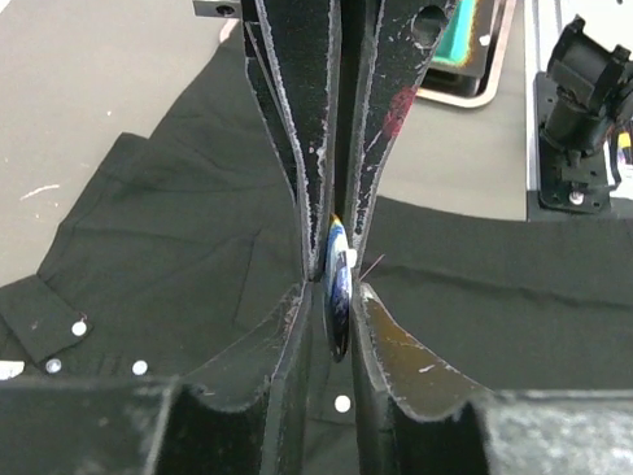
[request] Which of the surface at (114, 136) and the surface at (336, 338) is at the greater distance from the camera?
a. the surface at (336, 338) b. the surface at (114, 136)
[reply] b
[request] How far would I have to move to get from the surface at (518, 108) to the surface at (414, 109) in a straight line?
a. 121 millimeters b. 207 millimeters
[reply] a
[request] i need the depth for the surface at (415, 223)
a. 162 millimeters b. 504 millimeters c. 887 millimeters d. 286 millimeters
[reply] b
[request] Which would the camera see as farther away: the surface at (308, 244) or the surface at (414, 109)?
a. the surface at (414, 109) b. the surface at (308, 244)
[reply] a
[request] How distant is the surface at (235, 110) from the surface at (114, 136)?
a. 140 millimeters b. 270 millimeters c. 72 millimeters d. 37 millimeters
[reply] a
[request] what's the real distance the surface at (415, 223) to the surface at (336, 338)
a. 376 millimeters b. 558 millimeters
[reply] a
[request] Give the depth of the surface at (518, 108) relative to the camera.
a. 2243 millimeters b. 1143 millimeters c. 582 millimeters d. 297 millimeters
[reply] c
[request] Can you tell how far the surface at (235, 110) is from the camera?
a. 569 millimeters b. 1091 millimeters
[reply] a
